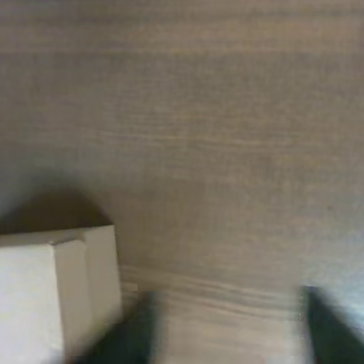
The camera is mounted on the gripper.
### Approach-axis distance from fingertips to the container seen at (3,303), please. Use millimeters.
approximately 132 millimeters

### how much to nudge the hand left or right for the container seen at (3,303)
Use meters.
left 0.192 meters

